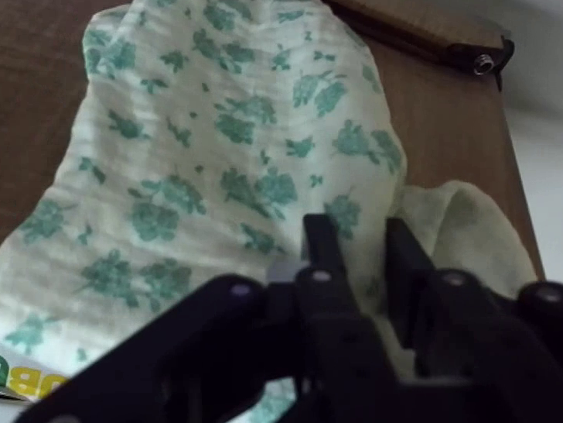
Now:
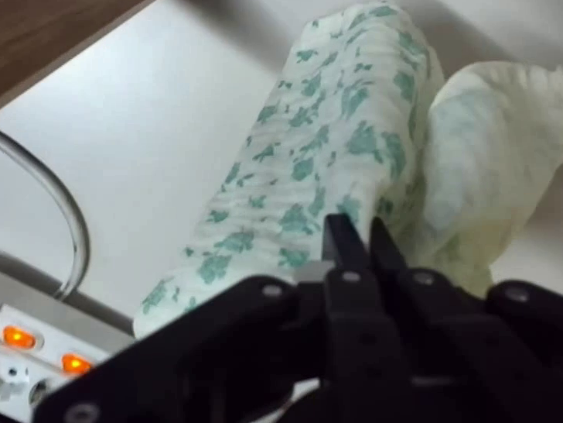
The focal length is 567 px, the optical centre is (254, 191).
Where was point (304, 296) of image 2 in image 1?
on the gripper
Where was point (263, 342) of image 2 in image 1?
on the gripper
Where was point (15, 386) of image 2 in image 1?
out of view
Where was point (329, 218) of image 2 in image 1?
moved
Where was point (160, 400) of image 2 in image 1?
on the gripper
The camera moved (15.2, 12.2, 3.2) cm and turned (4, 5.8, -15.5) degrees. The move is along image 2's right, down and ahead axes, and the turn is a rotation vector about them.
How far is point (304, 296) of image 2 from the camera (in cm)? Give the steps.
Match in image 1: it moves with the camera, so can't triangulate
Estimated depth ≈ 12.8 cm
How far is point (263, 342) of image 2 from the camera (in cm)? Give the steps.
Match in image 1: it moves with the camera, so can't triangulate
Estimated depth ≈ 11.6 cm
